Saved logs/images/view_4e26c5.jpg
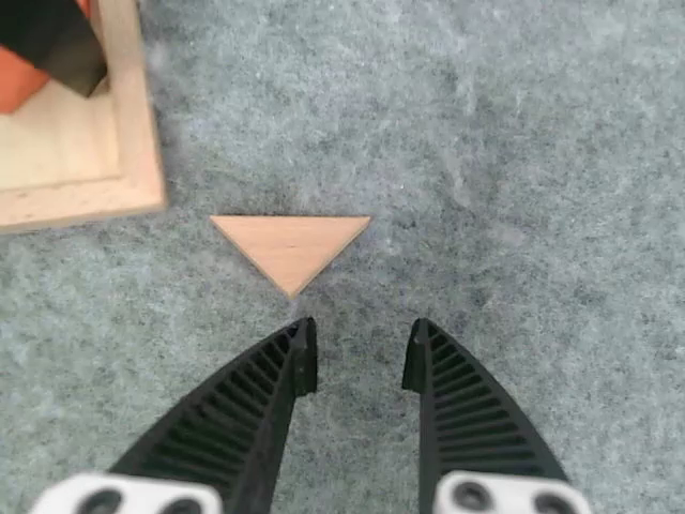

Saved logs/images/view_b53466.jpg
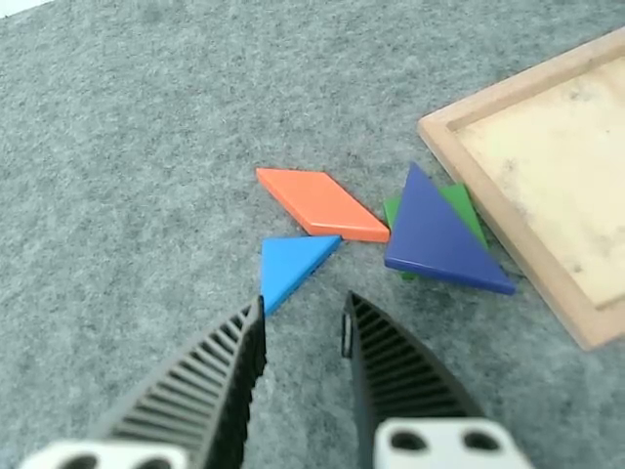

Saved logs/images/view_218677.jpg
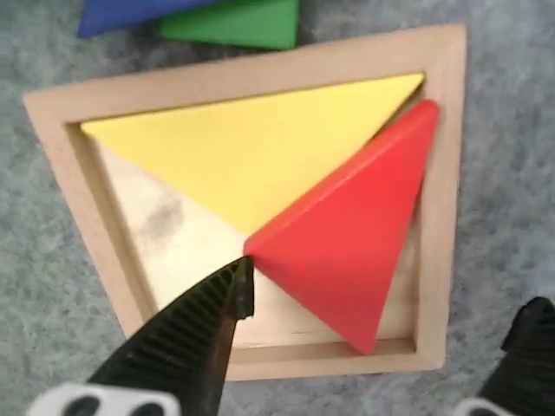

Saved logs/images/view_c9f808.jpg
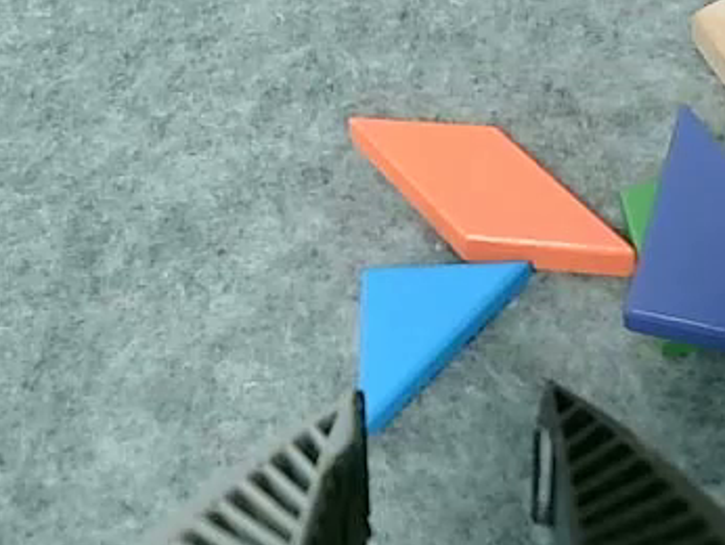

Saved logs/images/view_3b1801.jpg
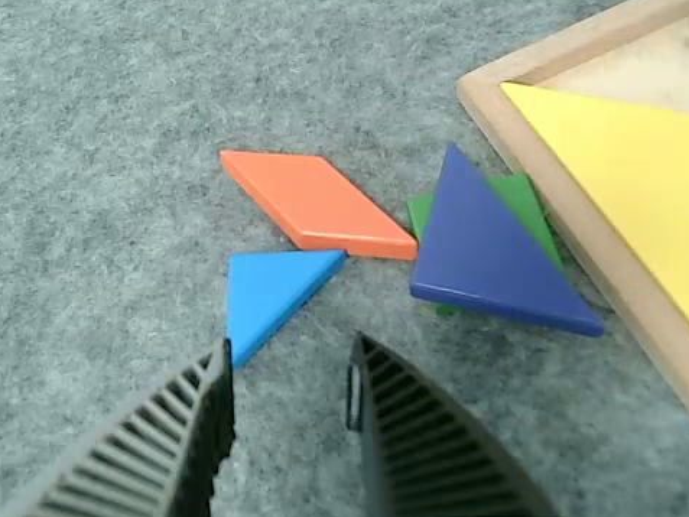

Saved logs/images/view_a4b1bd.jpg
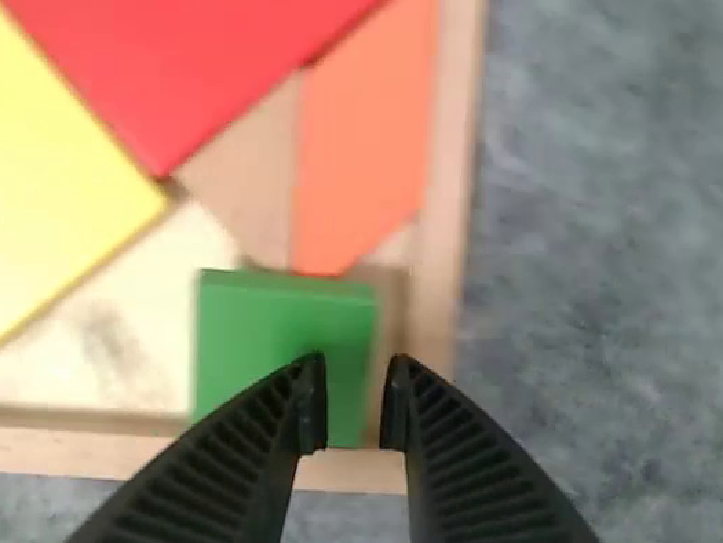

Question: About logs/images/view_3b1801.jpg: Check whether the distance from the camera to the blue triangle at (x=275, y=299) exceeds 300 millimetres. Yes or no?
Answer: no

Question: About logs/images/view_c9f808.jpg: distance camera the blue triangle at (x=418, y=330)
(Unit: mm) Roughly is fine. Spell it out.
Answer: one hundred seventy-seven millimetres

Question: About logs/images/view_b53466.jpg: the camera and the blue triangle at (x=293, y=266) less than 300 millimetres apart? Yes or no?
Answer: yes

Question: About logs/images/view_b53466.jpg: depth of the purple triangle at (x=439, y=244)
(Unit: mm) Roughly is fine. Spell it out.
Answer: one hundred sixty-five millimetres

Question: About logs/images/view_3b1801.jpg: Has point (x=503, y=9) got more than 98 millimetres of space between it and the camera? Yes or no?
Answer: yes

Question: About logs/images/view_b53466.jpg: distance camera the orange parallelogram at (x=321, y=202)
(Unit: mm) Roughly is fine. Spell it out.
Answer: one hundred ninety millimetres

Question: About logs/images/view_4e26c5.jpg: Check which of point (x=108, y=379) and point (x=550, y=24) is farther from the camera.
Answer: point (x=550, y=24)

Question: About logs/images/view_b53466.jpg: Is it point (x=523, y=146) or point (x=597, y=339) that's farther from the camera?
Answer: point (x=523, y=146)

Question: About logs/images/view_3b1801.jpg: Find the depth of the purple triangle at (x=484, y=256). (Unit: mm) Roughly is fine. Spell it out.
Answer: one hundred sixty-eight millimetres

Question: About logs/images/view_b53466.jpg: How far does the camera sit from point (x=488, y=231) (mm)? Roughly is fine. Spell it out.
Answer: one hundred eighty-one millimetres

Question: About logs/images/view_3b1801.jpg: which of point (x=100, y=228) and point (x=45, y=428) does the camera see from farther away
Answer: point (x=100, y=228)

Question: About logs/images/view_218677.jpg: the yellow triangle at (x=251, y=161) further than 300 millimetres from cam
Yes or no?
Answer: no

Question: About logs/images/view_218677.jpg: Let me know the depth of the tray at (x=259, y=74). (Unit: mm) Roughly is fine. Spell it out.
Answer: one hundred eighteen millimetres

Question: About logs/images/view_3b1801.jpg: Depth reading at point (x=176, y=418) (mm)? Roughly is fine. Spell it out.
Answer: one hundred four millimetres

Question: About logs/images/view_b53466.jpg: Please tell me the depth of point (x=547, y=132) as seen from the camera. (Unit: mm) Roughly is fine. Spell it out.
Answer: one hundred eighty-nine millimetres

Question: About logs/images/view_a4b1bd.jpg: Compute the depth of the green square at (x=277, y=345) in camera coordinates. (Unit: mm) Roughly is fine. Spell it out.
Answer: one hundred thirty-two millimetres

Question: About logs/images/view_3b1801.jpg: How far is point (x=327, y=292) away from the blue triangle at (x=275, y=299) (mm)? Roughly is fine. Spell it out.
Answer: fifteen millimetres

